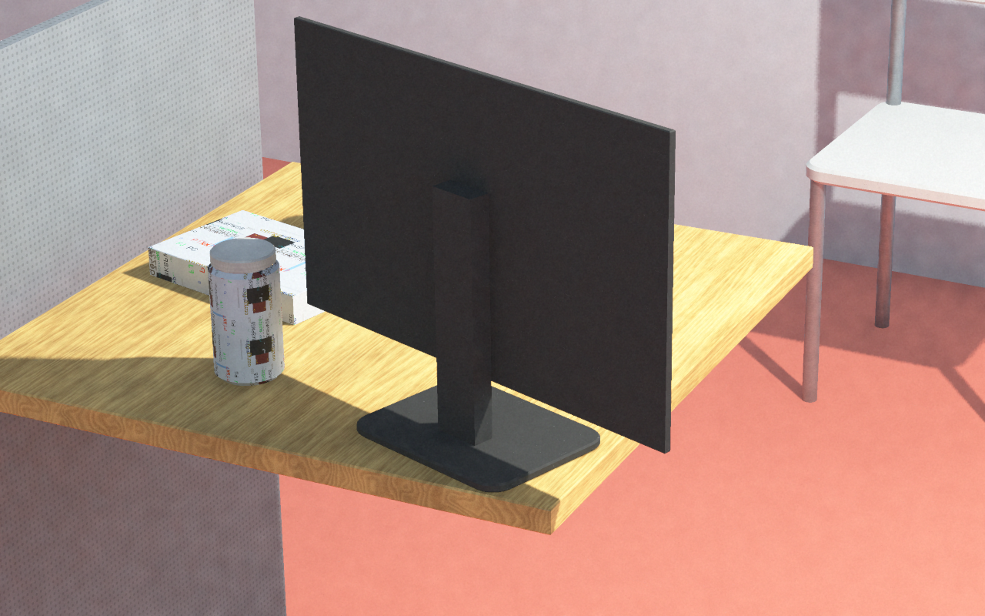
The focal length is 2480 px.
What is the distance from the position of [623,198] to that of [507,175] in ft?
0.510

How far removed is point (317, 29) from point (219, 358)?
0.385 meters

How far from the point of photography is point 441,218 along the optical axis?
8.119ft

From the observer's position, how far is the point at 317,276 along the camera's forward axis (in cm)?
269.6

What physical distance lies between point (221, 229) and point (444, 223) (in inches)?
24.76

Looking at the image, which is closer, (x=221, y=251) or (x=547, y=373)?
(x=547, y=373)

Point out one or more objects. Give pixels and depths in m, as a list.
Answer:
- jar (245, 311): 2.664 m

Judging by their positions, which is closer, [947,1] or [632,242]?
[632,242]

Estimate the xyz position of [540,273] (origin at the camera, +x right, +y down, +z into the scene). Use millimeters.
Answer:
(47, -34, 2431)

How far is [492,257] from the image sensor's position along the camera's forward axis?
8.126ft

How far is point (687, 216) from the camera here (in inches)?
209.61

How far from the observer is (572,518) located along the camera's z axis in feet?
13.643

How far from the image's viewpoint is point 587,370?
2422mm

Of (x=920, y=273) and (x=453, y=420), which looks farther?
(x=920, y=273)

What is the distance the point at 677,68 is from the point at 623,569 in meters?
1.533

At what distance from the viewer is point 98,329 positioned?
285.3 centimetres

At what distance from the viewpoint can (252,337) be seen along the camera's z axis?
2.677 metres

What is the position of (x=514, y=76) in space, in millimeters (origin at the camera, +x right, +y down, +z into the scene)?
(48, -505, 5409)
